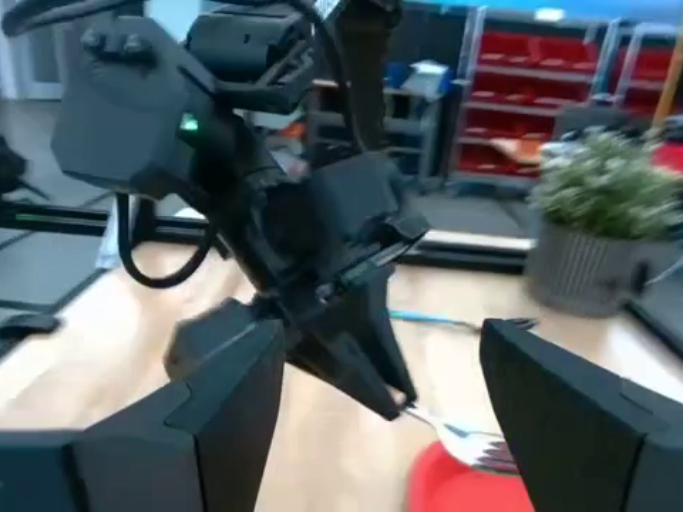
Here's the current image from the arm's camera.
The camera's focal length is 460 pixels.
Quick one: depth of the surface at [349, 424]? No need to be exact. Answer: 0.38 m
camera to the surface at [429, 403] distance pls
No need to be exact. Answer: 0.41 m
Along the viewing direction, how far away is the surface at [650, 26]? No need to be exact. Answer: 3.08 m
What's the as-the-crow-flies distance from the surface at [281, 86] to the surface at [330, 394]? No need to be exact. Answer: 0.27 m
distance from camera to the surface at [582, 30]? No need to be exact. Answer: 3.12 m
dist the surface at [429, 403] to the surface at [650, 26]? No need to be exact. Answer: 3.73 m
